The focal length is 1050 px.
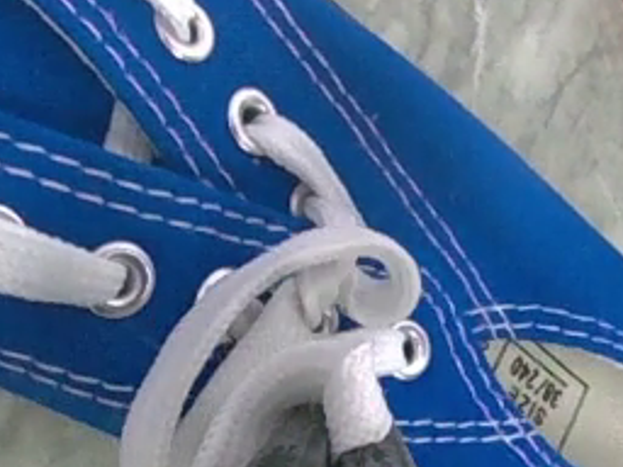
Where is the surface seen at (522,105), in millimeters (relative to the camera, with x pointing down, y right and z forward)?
(-28, 47, 234)

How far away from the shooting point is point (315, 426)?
12.8 cm

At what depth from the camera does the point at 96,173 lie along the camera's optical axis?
130mm

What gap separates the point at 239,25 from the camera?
0.151 m

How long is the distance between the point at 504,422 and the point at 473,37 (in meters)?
0.097

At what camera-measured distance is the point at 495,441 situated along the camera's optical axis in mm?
160

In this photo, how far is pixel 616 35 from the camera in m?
0.251

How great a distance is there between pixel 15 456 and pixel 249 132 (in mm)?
69

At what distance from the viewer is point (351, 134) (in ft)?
0.525

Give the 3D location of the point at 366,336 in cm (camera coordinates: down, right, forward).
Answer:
(1.3, 0.7, 13.3)

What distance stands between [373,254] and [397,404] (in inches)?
1.01

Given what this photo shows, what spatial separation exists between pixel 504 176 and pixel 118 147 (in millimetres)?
67

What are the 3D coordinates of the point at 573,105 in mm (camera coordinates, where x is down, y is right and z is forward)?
(-30, 61, 243)

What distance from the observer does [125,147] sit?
140mm

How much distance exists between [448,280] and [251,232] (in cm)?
3.9

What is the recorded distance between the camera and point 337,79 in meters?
0.160

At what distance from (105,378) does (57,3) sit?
47 millimetres

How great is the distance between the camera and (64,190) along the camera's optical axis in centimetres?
12.9
